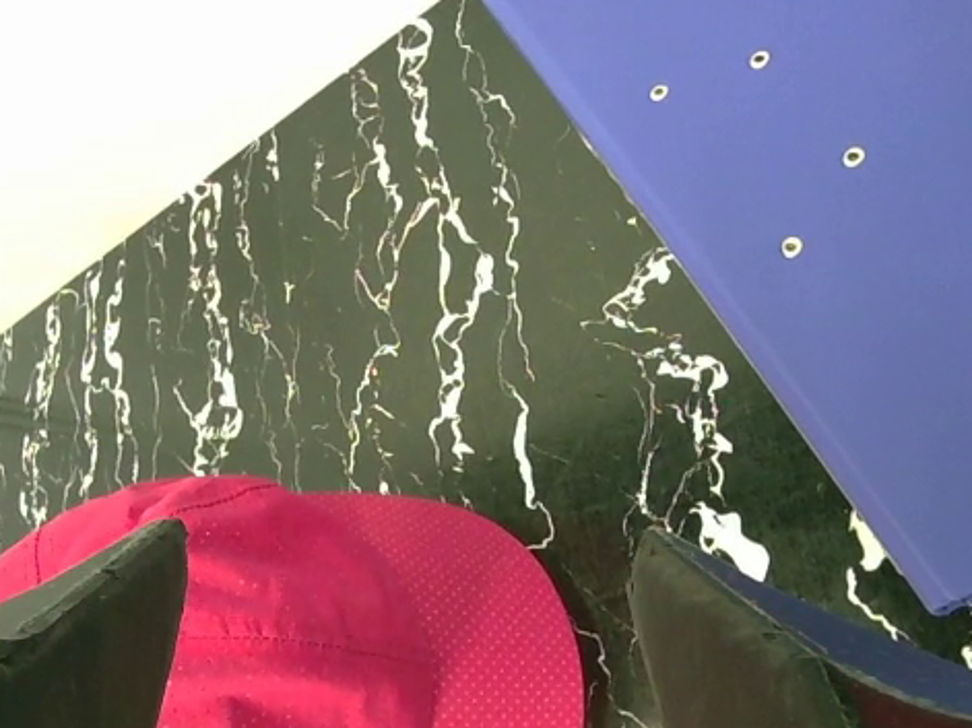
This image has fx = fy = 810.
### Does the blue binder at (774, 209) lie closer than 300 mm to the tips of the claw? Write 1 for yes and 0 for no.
1

